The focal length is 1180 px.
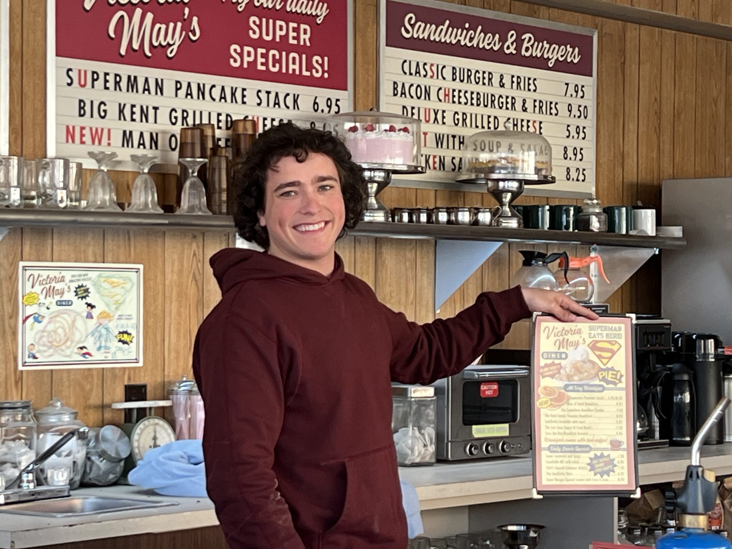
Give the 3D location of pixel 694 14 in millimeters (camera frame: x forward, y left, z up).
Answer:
(5281, -1467, 1161)

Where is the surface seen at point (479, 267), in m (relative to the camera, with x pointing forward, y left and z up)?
(4.52, -0.43, 0.03)

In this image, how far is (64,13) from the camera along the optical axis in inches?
137

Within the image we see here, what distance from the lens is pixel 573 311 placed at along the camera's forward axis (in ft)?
8.29

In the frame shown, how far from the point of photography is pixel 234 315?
2043mm

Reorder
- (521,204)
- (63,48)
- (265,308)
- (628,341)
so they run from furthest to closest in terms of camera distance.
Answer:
1. (521,204)
2. (63,48)
3. (628,341)
4. (265,308)

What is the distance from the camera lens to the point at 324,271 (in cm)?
225

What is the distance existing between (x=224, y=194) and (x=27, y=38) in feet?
2.39

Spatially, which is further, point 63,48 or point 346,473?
point 63,48

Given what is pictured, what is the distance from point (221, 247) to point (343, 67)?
811 mm

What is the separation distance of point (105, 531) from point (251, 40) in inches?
71.0

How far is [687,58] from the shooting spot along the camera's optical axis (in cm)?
531

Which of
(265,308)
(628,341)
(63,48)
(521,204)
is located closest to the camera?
(265,308)

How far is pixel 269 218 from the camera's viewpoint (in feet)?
7.27

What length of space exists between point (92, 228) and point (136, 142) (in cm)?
34

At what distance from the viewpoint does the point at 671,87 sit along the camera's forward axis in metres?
5.24

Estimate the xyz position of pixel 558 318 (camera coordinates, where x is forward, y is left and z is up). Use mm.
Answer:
(2508, -407, -92)

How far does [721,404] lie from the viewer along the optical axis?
2045 mm

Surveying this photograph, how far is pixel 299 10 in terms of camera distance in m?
4.03

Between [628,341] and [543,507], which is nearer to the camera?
[628,341]

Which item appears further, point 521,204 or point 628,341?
point 521,204

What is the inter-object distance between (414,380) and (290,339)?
0.52 metres

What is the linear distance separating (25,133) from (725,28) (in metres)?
3.28
